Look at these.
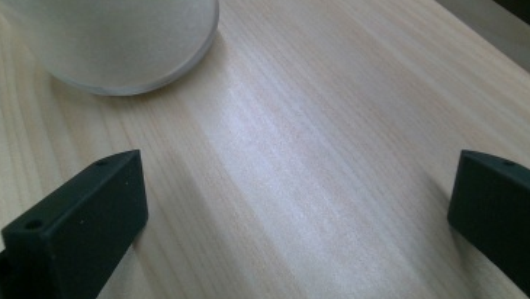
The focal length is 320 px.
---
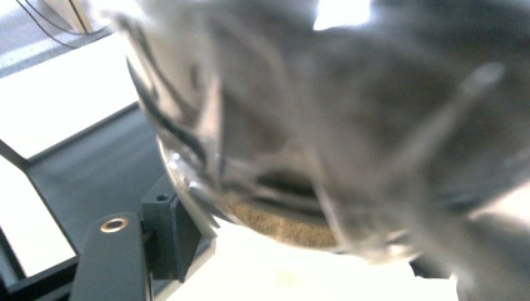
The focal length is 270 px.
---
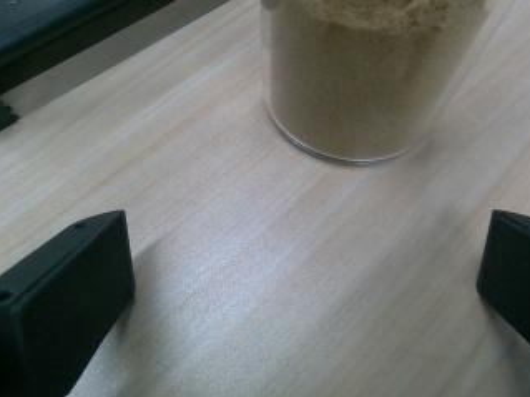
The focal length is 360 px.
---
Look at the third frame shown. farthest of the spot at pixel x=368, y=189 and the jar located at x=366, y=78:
The spot at pixel x=368, y=189.
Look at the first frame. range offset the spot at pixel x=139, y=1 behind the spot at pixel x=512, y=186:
49 millimeters.
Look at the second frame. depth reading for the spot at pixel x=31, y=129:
320 millimeters.
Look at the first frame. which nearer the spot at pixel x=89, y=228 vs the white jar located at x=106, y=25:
The spot at pixel x=89, y=228.
